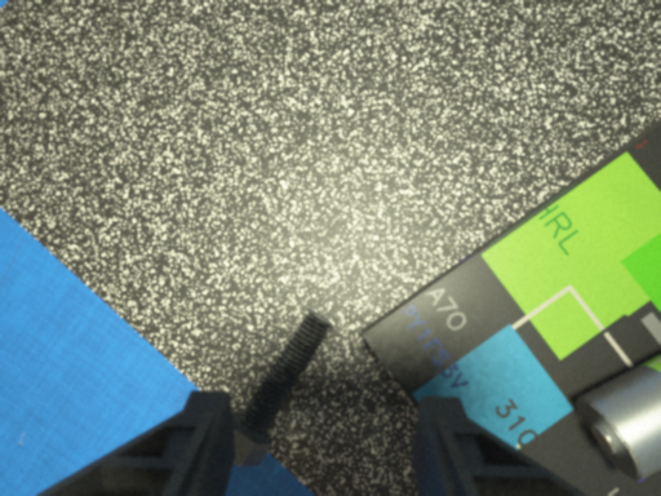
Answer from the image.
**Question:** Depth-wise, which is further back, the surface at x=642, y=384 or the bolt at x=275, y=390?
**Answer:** the bolt at x=275, y=390

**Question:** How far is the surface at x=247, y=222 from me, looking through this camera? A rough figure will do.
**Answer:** 192 millimeters

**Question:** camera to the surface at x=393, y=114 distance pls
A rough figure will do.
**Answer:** 194 millimeters

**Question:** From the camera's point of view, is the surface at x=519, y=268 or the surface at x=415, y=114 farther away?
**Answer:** the surface at x=415, y=114

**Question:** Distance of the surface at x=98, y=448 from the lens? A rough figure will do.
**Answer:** 185 millimeters

